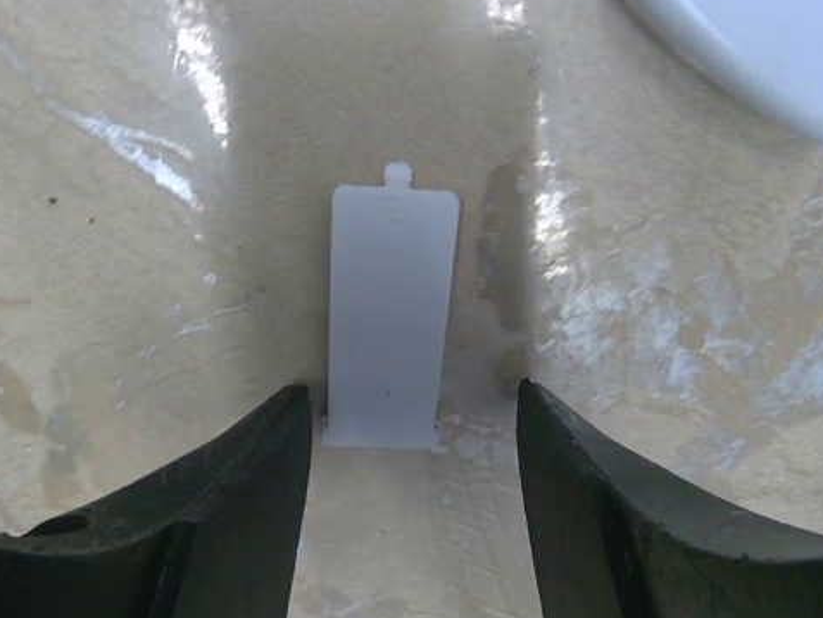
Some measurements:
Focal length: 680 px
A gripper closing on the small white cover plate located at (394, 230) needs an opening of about 2.4 cm.
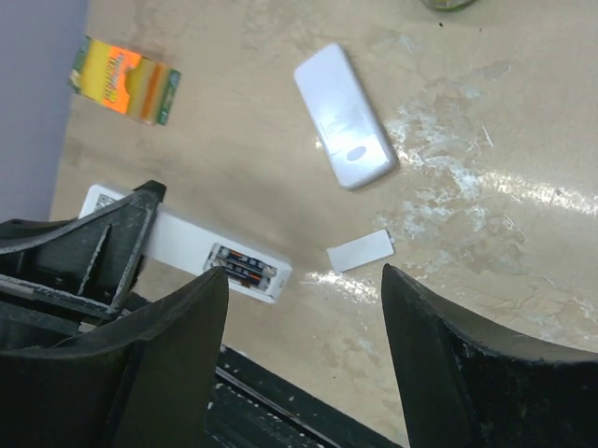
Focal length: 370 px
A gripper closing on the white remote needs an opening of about 5.1 cm.
